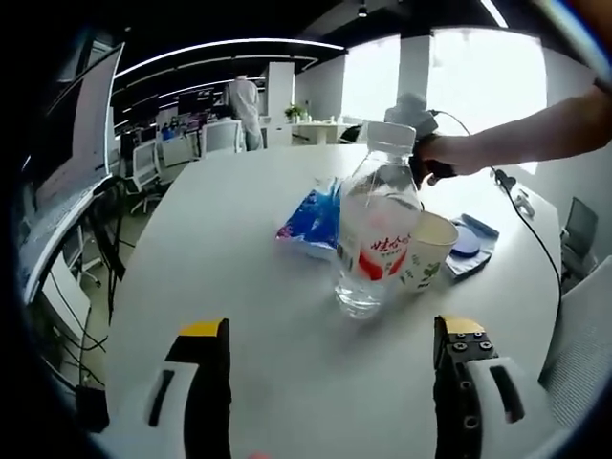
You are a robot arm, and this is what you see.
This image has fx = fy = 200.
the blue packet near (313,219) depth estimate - 291 millimeters.
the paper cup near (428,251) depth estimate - 175 millimeters.
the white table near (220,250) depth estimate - 269 millimeters.
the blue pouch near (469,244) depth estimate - 290 millimeters.
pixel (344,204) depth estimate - 141 millimeters.
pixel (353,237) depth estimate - 142 millimeters.
